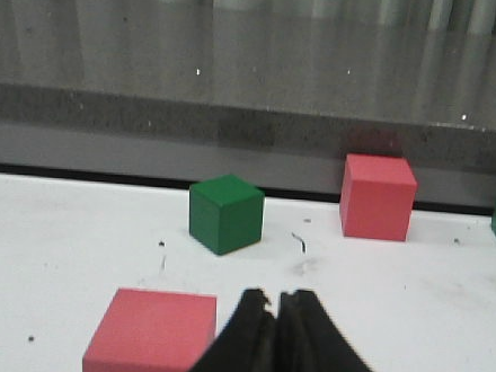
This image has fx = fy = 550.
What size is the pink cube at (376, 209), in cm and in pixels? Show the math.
Actual span ≈ 8.3 cm
Edges: (374, 238), (382, 157)
Span in the image = √((382 − 374)² + (238 − 157)²) = 81 px
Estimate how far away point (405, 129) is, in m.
0.548
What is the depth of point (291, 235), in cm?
51.9
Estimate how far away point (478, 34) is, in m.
1.113
